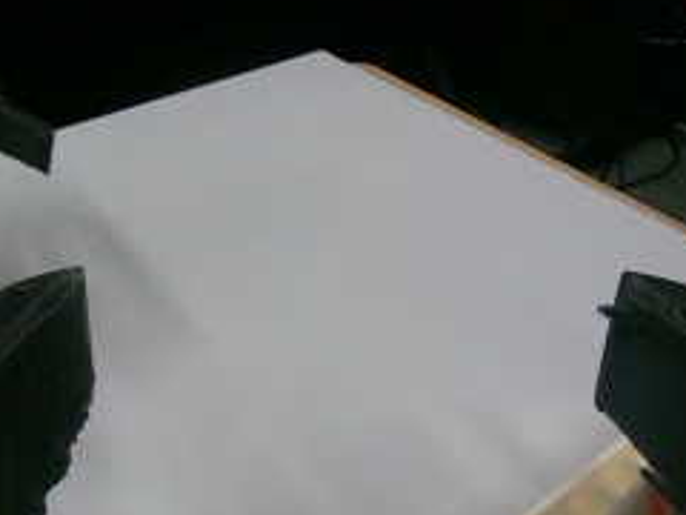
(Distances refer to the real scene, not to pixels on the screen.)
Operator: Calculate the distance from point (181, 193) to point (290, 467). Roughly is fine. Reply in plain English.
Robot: Around 0.27m.
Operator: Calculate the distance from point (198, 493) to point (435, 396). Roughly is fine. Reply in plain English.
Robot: Around 0.14m.
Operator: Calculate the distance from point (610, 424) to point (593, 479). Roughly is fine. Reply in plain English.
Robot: Around 0.09m.
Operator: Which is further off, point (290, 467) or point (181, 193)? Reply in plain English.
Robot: Point (181, 193) is the farther one.
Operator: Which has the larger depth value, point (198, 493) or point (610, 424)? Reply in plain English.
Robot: I think point (610, 424).
